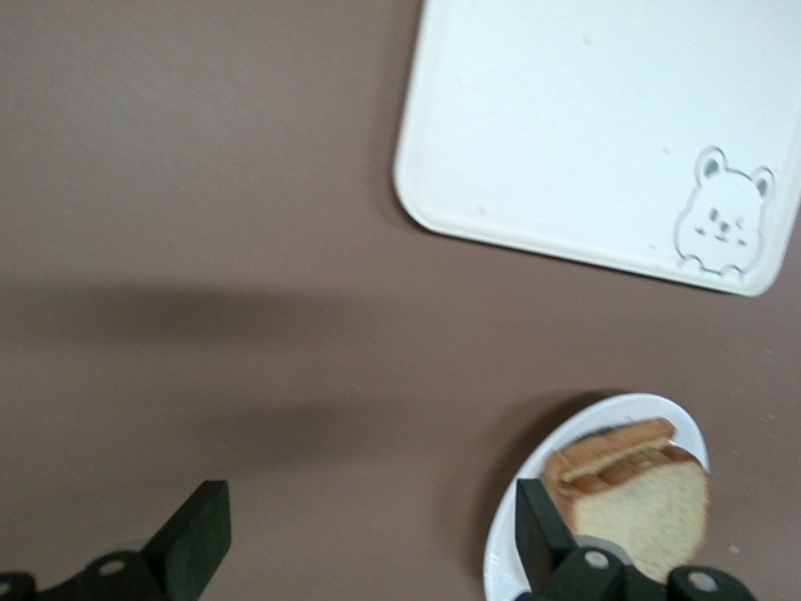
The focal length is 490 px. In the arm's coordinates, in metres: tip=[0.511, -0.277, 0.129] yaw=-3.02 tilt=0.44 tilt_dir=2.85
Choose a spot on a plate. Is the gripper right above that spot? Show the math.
Plate: pixel (505, 581)
Spot straight below the gripper: (295, 360)
Error right in the picture ≈ 0.141 m
Error up in the picture ≈ -0.199 m
Picture right, in the arm's axes = (cos(yaw), sin(yaw)) = (cos(-3.02), sin(-3.02)) = (-0.993, -0.121)
Picture up, in the arm's axes = (-sin(yaw), cos(yaw)) = (0.121, -0.993)
Move = error right × picture right + error up × picture up = 0.141 × (-0.993, -0.121) + (-0.199) × (0.121, -0.993) = (-0.164, 0.181) m
New position = tip + move = (0.511, -0.277) + (-0.164, 0.181) = (0.347, -0.096) m
Length of the move = √((-0.164)² + 0.181²) = 0.244 m
Lined up (within 0.02 m)? 0.244 ≥ 0.02, so no
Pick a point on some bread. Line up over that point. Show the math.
Bread: pixel (623, 487)
Spot straight below the gripper: (295, 360)
Error right in the picture ≈ 0.211 m
Error up in the picture ≈ -0.111 m
Picture right, in the arm's axes = (cos(yaw), sin(yaw)) = (cos(-3.02), sin(-3.02)) = (-0.993, -0.121)
Picture up, in the arm's axes = (-sin(yaw), cos(yaw)) = (0.121, -0.993)
Move = error right × picture right + error up × picture up = 0.211 × (-0.993, -0.121) + (-0.111) × (0.121, -0.993) = (-0.223, 0.085) m
New position = tip + move = (0.511, -0.277) + (-0.223, 0.085) = (0.288, -0.192) m
Length of the move = √((-0.223)² + 0.085²) = 0.239 m
Lined up before the move (within 0.02 m)? 0.239 ≥ 0.02, so no
